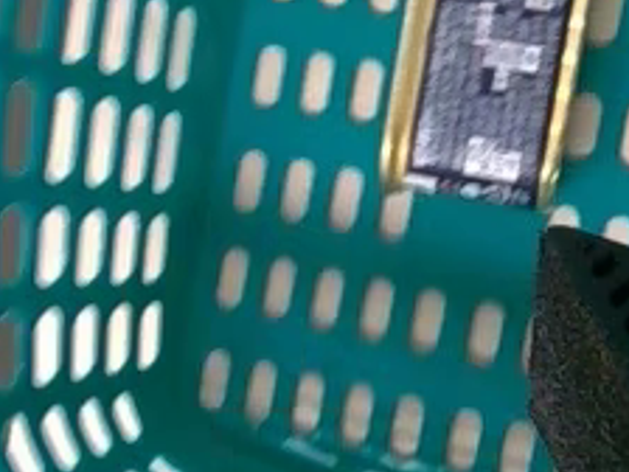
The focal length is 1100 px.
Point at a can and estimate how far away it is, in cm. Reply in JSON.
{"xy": [504, 37], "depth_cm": 31.4}
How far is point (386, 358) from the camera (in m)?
0.382
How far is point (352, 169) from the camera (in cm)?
38.3
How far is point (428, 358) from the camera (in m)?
0.378
